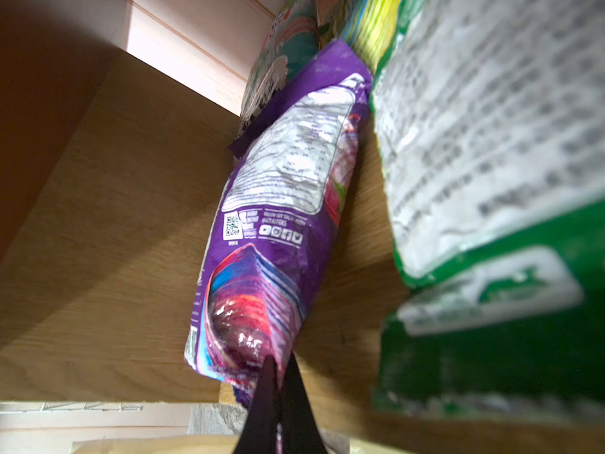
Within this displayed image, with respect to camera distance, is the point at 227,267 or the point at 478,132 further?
the point at 227,267

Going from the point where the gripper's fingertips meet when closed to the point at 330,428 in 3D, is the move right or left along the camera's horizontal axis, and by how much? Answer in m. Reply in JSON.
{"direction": "right", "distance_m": 0.021}

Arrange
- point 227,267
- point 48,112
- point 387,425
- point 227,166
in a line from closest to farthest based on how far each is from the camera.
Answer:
point 387,425 → point 227,267 → point 48,112 → point 227,166

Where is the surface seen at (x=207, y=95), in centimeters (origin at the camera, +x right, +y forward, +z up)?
(-13.0, 32.8, 16.7)

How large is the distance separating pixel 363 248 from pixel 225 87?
0.30 metres

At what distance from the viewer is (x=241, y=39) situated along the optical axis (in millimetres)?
274

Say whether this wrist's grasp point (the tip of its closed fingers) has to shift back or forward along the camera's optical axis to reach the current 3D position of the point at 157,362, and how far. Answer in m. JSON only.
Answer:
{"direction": "forward", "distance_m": 0.059}

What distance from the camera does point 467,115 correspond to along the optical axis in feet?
0.17

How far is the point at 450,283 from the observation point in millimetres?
52

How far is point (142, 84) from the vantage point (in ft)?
0.70

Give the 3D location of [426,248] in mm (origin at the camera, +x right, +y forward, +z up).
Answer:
(27, 59, -4)

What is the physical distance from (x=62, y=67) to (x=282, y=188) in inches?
5.88

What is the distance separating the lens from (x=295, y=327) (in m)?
0.09

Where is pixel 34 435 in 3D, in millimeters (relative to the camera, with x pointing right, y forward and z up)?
(-582, 495, -425)

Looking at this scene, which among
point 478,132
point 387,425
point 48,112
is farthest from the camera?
point 48,112

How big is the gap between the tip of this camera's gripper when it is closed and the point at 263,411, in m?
0.03

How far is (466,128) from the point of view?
5.0 cm

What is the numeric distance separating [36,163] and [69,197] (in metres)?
0.03

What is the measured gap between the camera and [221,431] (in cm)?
49.6

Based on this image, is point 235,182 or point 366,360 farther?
point 235,182

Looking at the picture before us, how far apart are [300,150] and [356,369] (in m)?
0.08

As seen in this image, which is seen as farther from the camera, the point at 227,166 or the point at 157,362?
the point at 227,166

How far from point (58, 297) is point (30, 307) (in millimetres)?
12

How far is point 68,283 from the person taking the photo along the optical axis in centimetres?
13.7

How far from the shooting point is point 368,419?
0.09 m

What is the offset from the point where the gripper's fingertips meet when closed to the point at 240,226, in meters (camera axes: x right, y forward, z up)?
(-0.015, 0.010, 0.049)

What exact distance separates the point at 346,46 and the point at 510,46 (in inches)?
3.15
